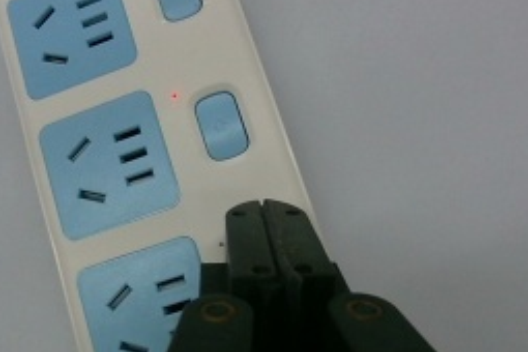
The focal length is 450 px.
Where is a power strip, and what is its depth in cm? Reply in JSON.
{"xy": [154, 127], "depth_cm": 12.1}
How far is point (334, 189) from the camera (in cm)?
14.1
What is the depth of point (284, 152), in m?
0.117
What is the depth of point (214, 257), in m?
0.115
